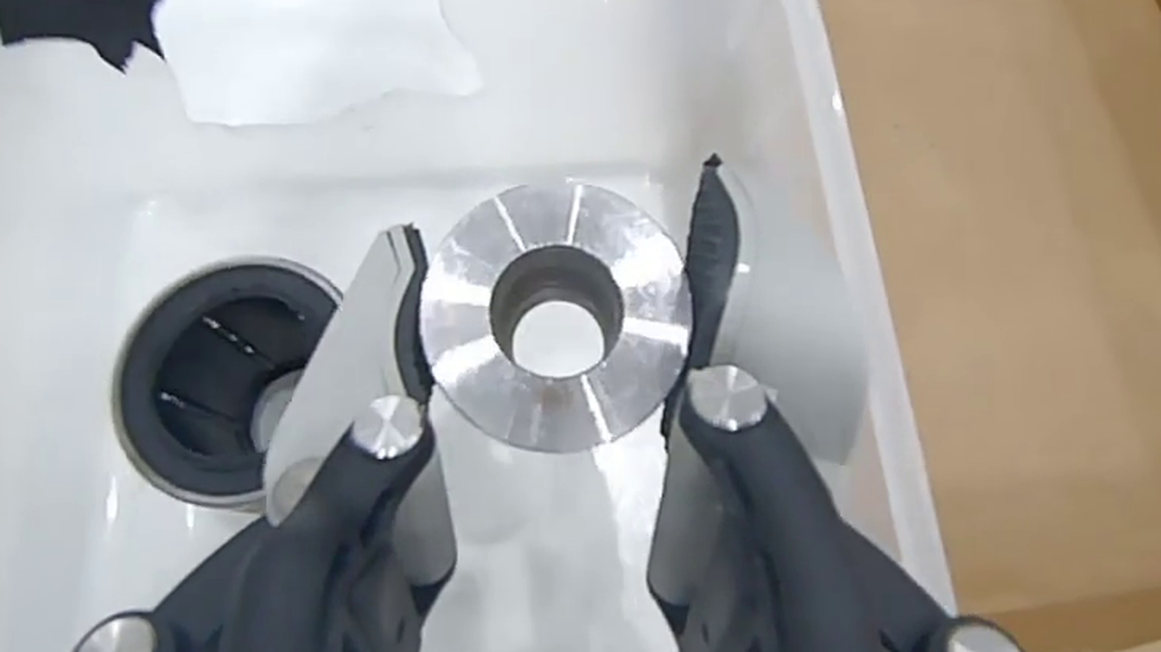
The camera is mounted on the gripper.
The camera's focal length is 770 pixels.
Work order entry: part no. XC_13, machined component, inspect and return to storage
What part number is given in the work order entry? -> The part number is XC_13.
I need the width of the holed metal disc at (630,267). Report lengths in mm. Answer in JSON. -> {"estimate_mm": 38}
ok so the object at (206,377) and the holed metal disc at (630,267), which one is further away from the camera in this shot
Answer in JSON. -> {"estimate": "object at (206,377)"}
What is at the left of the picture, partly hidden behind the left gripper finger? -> A round hollow part with a dark interior
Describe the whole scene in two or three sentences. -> A gripper with two grey and black fingers is positioned around a shiny metal ring with a hole through its middle. Below it is a whitish plastic container, which also holds a round, dark-lined hollow part on the left. A brown surface is visible outside the container on the right.
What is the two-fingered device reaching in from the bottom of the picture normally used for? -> Gripping and holding objects
